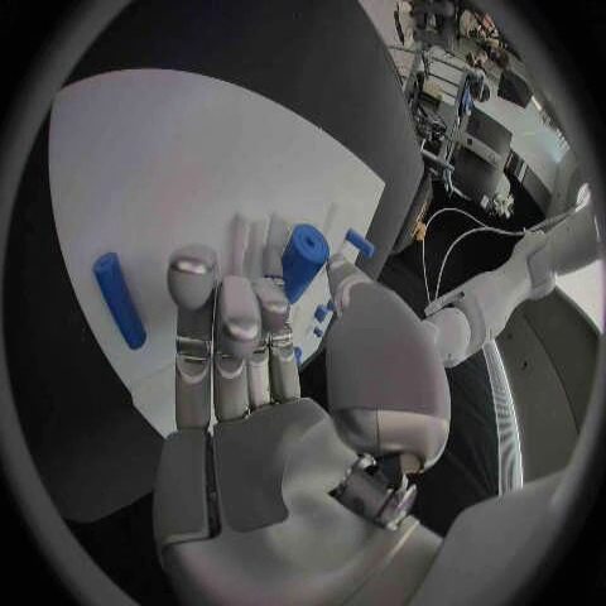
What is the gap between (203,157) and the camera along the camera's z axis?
73 mm

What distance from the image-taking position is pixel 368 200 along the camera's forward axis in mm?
230

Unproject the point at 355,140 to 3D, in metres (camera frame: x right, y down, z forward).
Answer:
(0.063, -0.141, 0.147)

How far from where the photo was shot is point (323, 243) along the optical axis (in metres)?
0.138

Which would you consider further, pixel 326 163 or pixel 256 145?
pixel 326 163

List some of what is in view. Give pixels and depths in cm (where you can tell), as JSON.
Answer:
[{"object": "board", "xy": [164, 166], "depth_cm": 6.1}, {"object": "blue rod", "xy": [120, 299]}, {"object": "short blue cylinder", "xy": [303, 256], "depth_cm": 12.5}]

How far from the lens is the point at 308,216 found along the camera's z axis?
15.8 centimetres

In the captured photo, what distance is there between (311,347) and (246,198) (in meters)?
0.343

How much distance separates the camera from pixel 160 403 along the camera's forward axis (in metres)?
0.136

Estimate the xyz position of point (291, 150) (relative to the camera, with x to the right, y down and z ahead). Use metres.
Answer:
(-0.005, -0.090, 0.108)

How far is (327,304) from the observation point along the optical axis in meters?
0.308

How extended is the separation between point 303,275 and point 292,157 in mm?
76

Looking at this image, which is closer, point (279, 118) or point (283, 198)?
point (279, 118)

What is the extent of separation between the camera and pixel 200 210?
88 mm

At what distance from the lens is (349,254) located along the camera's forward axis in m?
0.279

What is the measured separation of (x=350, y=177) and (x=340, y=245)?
0.264 ft

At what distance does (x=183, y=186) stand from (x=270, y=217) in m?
0.069

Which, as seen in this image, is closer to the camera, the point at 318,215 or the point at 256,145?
the point at 256,145
